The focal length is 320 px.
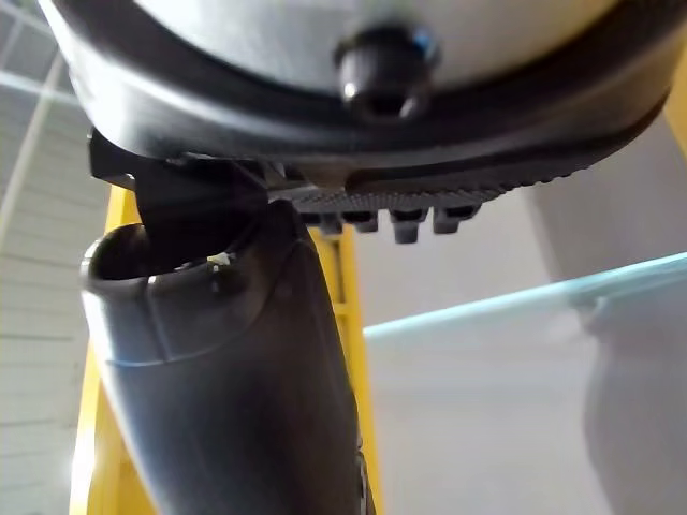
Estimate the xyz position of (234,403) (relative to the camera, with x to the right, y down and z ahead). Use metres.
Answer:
(-0.022, 0.026, 0.061)

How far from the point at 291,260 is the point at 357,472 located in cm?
6.3

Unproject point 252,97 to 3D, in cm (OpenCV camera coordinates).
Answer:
(-1.5, -2.5, 5.0)

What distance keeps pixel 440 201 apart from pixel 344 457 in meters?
0.067

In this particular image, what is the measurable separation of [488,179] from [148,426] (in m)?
0.082

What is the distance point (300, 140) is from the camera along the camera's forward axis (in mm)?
51

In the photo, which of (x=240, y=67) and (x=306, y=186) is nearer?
(x=240, y=67)

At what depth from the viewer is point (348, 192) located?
71 mm

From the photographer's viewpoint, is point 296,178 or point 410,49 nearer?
point 410,49

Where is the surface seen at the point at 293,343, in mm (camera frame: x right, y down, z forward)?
(-12, 17, 67)

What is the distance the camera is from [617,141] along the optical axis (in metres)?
0.058

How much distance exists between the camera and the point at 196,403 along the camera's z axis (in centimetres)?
6.0

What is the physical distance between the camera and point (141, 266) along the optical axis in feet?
0.211

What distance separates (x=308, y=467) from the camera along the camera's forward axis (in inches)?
2.83

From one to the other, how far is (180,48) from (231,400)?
0.058m

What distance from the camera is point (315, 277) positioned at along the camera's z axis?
7.3 centimetres

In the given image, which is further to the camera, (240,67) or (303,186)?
(303,186)

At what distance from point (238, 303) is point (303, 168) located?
2.7 centimetres

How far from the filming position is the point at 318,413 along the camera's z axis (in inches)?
2.89

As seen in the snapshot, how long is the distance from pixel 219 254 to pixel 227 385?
0.024 m

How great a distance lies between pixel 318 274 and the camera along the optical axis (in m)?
0.074
